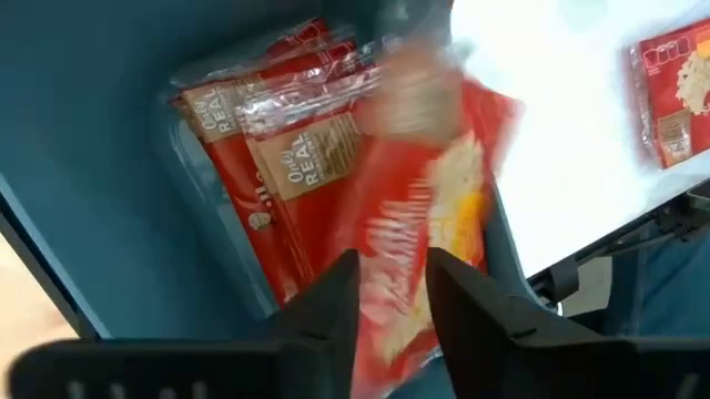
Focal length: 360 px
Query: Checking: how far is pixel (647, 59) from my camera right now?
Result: 11.4 inches
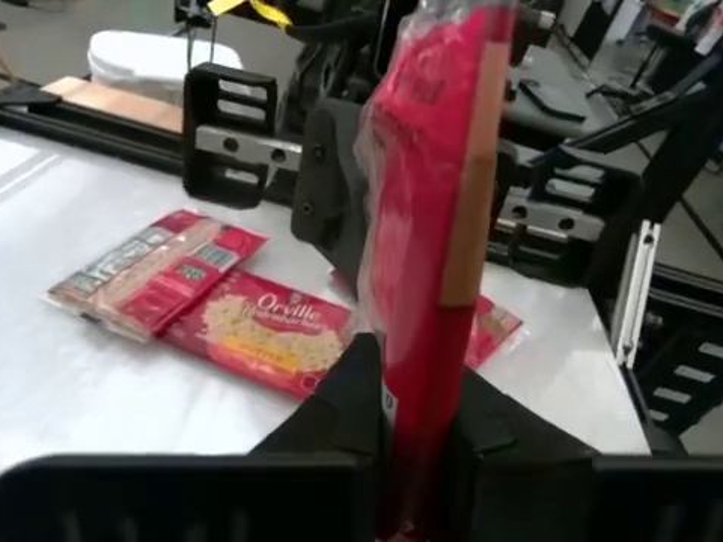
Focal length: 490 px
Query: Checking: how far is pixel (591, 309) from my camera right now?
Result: 21.6 inches
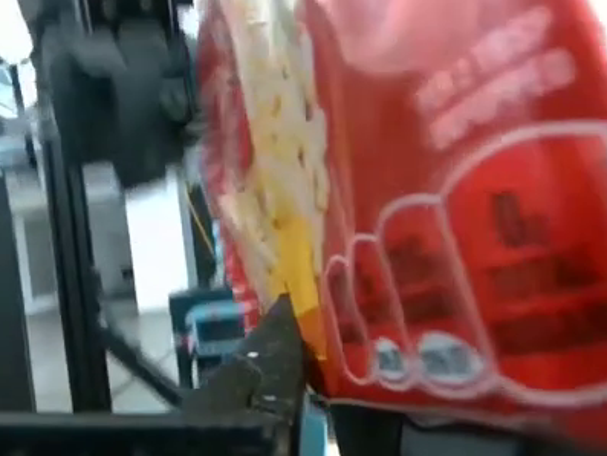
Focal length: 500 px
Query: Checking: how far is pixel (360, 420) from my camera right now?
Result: 2.9 inches
